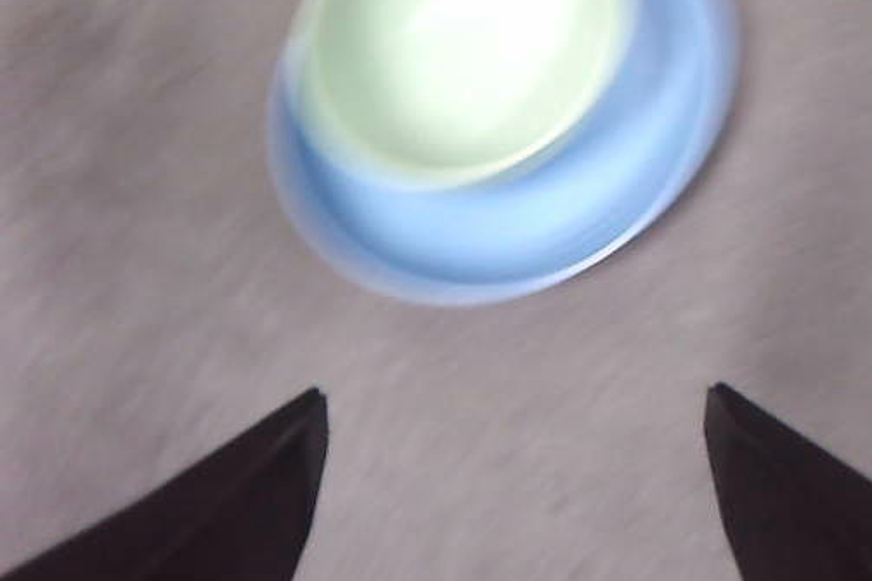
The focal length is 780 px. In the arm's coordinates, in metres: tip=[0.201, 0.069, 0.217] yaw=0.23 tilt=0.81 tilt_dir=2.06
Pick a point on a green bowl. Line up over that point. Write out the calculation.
Green bowl: at (462, 32)
Spot straight below the gripper: (643, 502)
Gap right in the image ≈ -0.075 m
Gap up in the image ≈ 0.220 m
Image right, in the arm's axes = (cos(yaw), sin(yaw)) = (cos(0.23), sin(0.23)) = (0.974, 0.228)
Image up, in the arm's axes = (-sin(yaw), cos(yaw)) = (-0.228, 0.974)
Move = gap right * image right + gap up * image up = -0.075 * (0.974, 0.228) + 0.220 * (-0.228, 0.974) = (-0.123, 0.197) m
New position = tip + move = (0.201, 0.069) + (-0.123, 0.197) = (0.078, 0.266) m
Distance to move = sqrt((-0.123)^2 + 0.197^2) = 0.232 m
Lined up before the move (within 0.02 m)? 0.232 >= 0.02, so no
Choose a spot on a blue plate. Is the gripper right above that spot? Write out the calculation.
Blue plate: at (505, 236)
Spot straight below the gripper: (643, 502)
Gap right in the image ≈ -0.052 m
Gap up in the image ≈ 0.110 m
Image right, in the arm's axes = (cos(yaw), sin(yaw)) = (cos(0.23), sin(0.23)) = (0.974, 0.228)
Image up, in the arm's axes = (-sin(yaw), cos(yaw)) = (-0.228, 0.974)
Move = gap right * image right + gap up * image up = -0.052 * (0.974, 0.228) + 0.110 * (-0.228, 0.974) = (-0.076, 0.095) m
New position = tip + move = (0.201, 0.069) + (-0.076, 0.095) = (0.125, 0.164) m
Distance to move = sqrt((-0.076)^2 + 0.095^2) = 0.122 m
Lined up (within 0.02 m)? 0.122 >= 0.02, so no
